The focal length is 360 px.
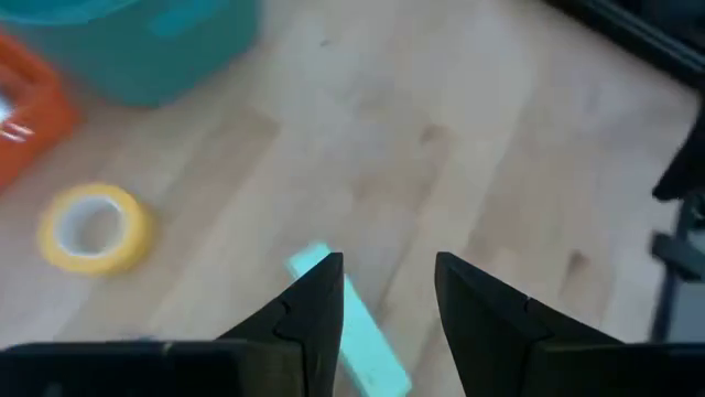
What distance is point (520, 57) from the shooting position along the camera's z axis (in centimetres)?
36.9

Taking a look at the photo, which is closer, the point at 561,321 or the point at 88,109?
the point at 561,321

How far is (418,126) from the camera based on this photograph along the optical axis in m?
0.328

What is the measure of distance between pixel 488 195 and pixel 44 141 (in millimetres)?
355

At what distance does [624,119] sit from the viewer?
14.65 inches

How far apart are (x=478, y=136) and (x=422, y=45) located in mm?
106

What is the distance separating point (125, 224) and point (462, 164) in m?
0.273

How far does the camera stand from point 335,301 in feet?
0.279

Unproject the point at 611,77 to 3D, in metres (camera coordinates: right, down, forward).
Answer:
(0.279, -0.135, 0.384)

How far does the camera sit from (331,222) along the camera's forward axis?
0.292 meters

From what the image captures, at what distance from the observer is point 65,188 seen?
0.264m

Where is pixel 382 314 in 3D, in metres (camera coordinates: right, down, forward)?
(0.022, 0.088, 0.280)

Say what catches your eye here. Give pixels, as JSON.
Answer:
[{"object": "mint green stapler", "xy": [350, 331]}]

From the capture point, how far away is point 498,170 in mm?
331

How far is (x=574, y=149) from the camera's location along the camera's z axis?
351mm

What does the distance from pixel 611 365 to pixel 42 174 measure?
1.138ft

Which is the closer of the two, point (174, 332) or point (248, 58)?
point (174, 332)
